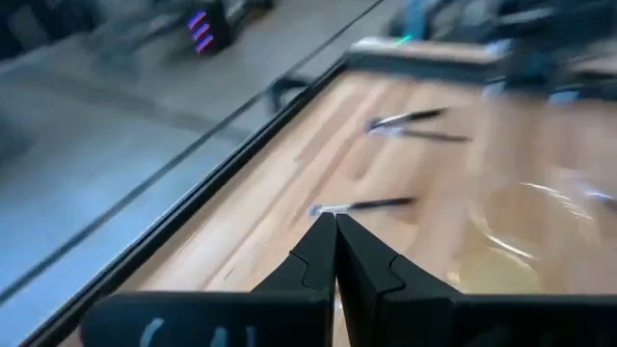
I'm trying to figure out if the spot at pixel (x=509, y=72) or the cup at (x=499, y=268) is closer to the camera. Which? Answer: cup at (x=499, y=268)
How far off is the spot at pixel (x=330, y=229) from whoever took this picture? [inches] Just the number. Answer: 3.6
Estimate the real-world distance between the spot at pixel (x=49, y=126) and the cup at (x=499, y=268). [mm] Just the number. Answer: 3257
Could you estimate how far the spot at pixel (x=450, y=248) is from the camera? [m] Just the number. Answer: 0.345
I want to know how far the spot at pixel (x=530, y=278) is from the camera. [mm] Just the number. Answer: 307
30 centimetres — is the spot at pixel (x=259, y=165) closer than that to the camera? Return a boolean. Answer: False
